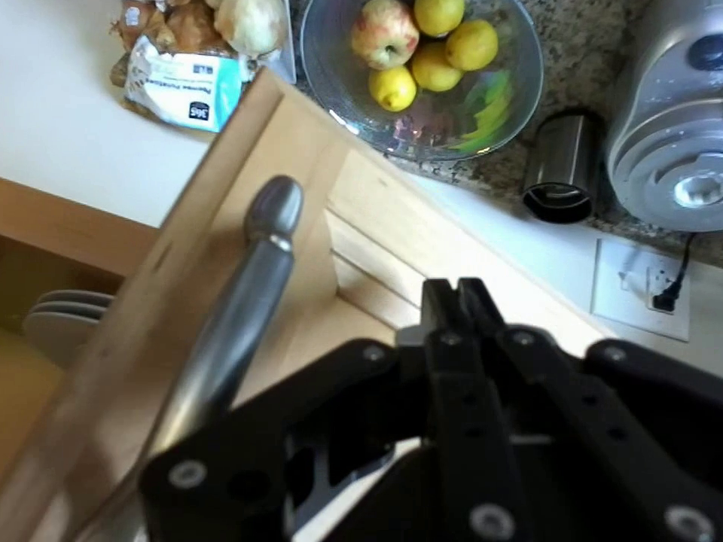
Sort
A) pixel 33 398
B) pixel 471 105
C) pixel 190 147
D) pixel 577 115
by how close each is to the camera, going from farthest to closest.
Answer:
pixel 190 147, pixel 577 115, pixel 471 105, pixel 33 398

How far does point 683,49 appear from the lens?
520mm

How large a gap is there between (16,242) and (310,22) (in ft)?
1.436

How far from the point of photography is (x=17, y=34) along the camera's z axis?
906mm

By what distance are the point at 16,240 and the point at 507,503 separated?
39.0cm

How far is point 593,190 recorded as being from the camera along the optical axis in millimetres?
693

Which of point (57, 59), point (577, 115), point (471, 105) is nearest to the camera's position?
point (471, 105)

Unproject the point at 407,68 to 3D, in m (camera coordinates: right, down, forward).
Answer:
(0.060, -0.265, 0.725)

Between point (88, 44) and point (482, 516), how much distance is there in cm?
103.5

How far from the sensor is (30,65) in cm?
87.5

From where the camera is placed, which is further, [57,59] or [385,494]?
[57,59]

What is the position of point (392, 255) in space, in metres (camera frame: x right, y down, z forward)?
(0.011, -0.006, 0.206)

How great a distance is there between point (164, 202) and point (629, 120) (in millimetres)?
591

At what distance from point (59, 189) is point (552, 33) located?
0.687 m

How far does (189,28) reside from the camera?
2.503 ft

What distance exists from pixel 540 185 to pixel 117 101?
0.640 meters

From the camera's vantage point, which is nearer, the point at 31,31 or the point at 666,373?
the point at 666,373

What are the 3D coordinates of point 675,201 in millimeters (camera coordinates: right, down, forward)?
(345, -77, 612)

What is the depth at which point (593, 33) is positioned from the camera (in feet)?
2.186

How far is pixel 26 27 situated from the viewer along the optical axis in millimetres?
915

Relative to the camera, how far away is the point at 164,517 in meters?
0.077

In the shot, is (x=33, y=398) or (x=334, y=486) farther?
(x=33, y=398)

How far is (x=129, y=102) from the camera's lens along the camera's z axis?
833 mm
